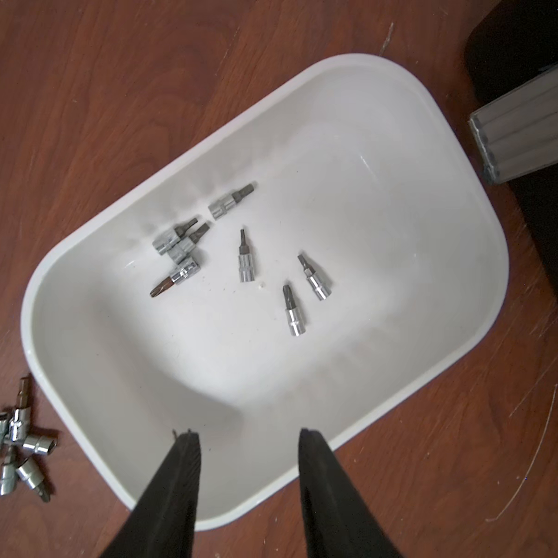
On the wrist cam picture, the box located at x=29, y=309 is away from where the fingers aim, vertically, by 0.1 centimeters up.
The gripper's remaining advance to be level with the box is 7.3 centimeters.
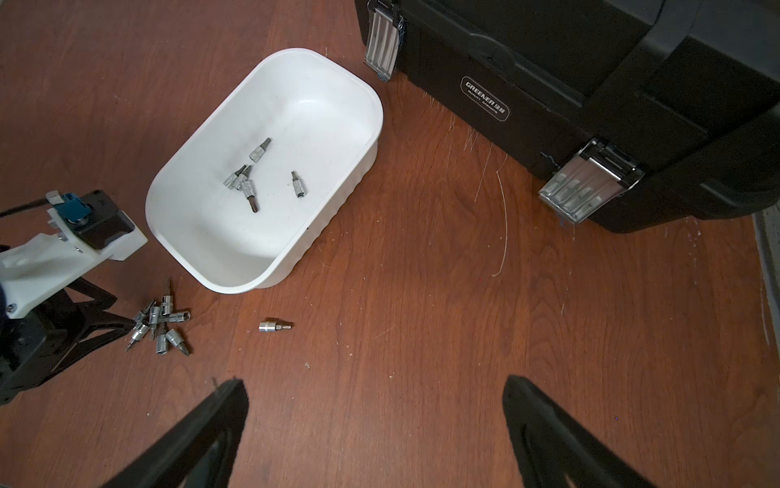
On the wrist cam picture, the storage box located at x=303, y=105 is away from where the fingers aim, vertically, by 7.5 centimeters up.
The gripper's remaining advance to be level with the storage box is 33.3 centimeters.
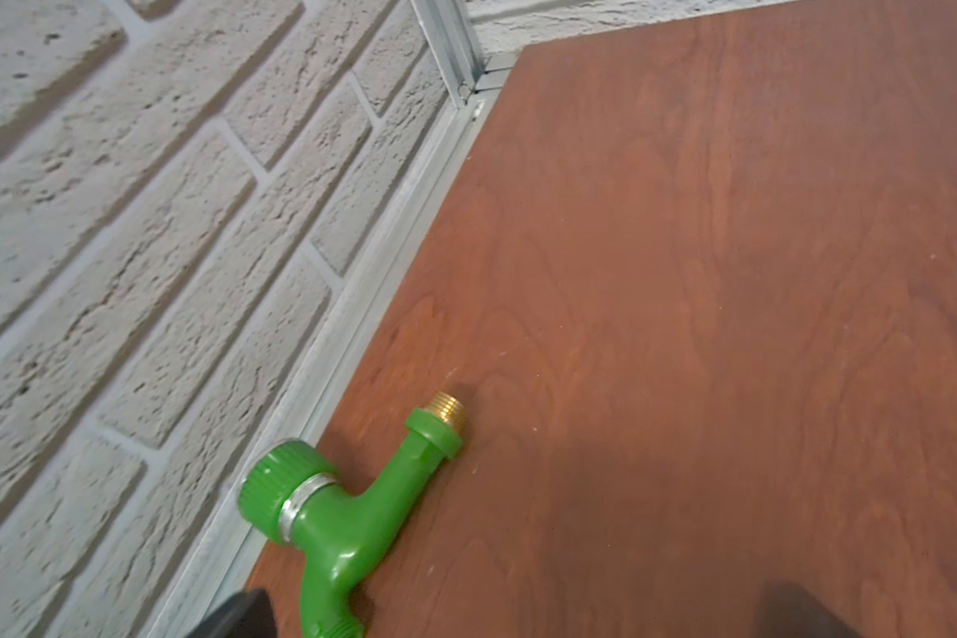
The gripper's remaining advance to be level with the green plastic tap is 9.3 centimeters.
